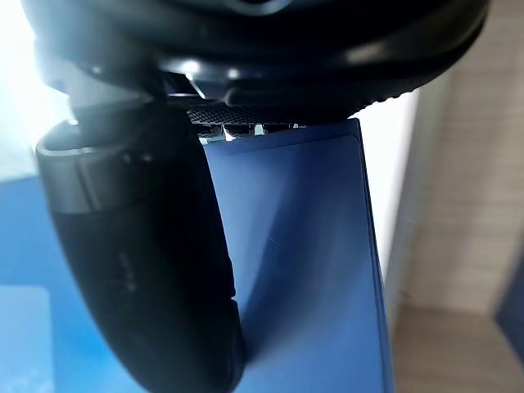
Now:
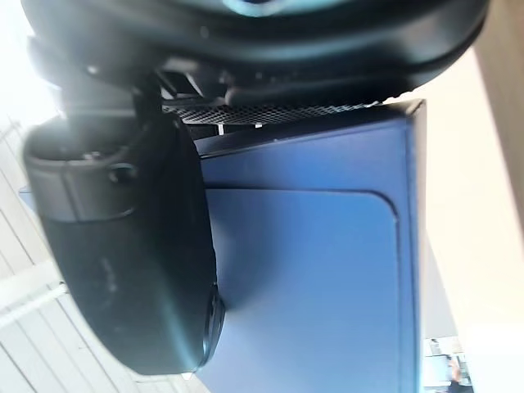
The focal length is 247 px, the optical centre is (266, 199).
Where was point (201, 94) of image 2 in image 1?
on the gripper
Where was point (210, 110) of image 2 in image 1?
on the gripper
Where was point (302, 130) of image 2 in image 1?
moved
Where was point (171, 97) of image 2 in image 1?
on the gripper
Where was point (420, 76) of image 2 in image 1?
on the gripper
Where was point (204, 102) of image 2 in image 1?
on the gripper
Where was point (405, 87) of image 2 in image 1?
on the gripper
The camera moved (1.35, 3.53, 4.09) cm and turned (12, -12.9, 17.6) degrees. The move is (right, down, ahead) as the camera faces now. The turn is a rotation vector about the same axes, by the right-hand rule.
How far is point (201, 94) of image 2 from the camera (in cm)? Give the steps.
Same point in image 1: it moves with the camera, so can't triangulate
Depth by eye ≈ 6.2 cm
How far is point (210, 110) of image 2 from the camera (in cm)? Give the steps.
Same point in image 1: it moves with the camera, so can't triangulate
Depth by eye ≈ 7.0 cm
